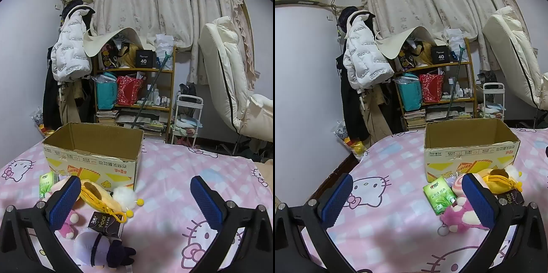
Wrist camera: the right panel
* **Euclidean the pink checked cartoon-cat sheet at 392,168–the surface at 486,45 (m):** 1.323
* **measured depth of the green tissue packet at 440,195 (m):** 0.254
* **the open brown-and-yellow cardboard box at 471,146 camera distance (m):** 0.255
